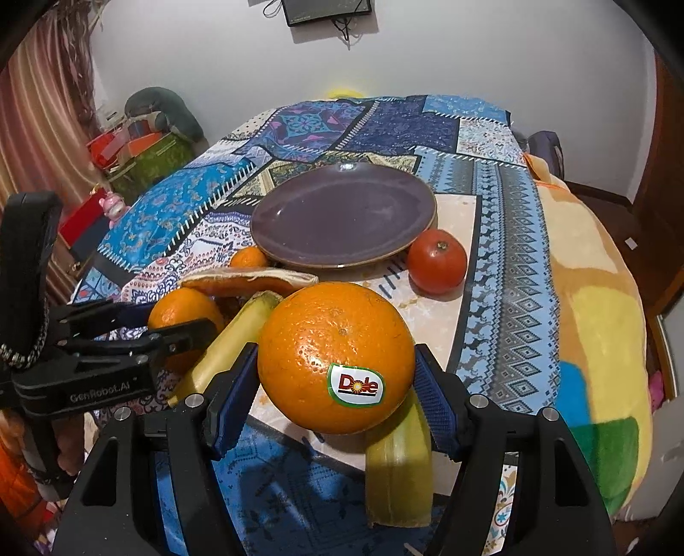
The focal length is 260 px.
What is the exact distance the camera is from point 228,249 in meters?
0.275

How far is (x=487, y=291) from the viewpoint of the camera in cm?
19.2

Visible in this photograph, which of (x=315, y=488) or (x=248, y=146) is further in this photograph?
(x=248, y=146)

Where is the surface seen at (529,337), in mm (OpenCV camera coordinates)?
(146, 41, 156)

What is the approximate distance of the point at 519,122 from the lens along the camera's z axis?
94.8 cm

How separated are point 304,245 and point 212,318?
11.3cm

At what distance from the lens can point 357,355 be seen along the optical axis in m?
0.086

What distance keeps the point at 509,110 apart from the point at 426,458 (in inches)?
60.42

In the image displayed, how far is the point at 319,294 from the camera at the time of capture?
0.103 m

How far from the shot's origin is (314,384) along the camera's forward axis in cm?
8.3

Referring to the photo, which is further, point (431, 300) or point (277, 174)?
point (277, 174)

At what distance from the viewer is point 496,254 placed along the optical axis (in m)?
0.211

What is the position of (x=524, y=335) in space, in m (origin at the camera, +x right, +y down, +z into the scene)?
(0.144, 0.039, 0.159)

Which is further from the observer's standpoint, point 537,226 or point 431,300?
point 537,226

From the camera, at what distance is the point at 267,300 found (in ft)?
0.603

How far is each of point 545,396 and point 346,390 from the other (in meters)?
0.152

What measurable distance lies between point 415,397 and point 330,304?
3.00 inches

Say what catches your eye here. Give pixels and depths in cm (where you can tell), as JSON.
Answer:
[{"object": "coloured blanket", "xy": [599, 342]}, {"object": "orange", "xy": [184, 308], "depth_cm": 16.2}, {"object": "red fruit", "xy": [435, 261], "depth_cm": 18.2}, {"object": "cushion", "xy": [165, 107], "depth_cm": 104.5}]
